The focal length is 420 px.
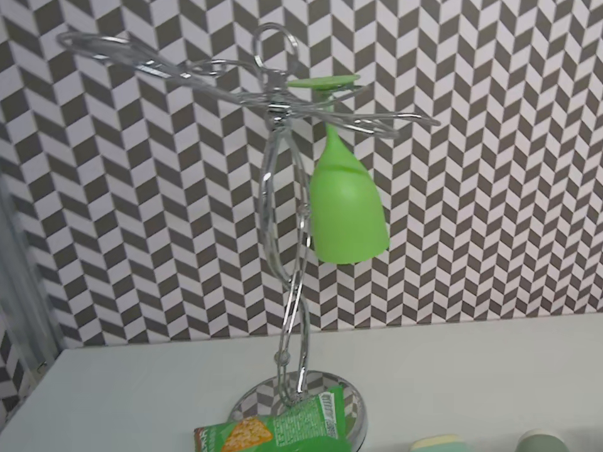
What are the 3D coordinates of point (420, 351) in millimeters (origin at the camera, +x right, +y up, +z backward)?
(169, -171, -584)

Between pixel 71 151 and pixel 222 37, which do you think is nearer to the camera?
pixel 222 37

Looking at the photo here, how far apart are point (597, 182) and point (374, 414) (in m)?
0.464

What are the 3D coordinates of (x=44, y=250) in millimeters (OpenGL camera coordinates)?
(-278, -34, -628)

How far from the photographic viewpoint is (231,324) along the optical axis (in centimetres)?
66.3

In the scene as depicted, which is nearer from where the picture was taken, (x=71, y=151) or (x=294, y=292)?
(x=294, y=292)

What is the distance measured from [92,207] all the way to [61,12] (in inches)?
7.44

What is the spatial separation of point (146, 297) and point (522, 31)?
22.87 inches

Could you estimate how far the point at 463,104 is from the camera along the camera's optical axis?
0.529m

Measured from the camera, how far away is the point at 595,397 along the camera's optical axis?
460 mm

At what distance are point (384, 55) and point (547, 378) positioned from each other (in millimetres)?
449

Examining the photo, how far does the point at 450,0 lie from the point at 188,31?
280 millimetres

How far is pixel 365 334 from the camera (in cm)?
63.0

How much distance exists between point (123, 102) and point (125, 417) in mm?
316

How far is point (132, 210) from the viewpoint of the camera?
1.983 feet

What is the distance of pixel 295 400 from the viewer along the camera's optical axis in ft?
1.453

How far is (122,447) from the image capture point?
1.613 feet

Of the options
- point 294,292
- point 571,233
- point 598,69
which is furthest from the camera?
point 571,233

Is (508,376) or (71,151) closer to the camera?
(508,376)

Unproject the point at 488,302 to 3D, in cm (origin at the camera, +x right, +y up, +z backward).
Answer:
(30.5, -11.8, -64.0)

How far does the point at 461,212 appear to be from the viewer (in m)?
0.587

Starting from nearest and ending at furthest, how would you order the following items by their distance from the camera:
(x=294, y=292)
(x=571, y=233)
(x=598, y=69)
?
(x=294, y=292)
(x=598, y=69)
(x=571, y=233)

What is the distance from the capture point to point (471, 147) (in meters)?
0.553
